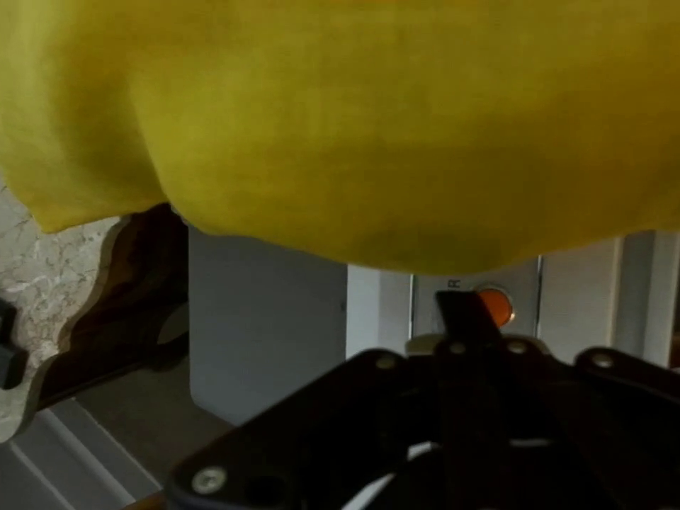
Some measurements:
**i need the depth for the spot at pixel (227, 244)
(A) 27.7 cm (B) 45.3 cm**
A

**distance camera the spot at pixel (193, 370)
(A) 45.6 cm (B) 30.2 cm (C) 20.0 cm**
B

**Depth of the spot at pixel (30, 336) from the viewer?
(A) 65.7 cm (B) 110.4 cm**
A

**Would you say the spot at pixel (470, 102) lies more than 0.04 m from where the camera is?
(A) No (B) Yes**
B

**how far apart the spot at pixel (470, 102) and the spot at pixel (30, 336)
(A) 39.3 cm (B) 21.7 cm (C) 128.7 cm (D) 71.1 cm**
D

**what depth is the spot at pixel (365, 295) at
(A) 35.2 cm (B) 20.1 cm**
B

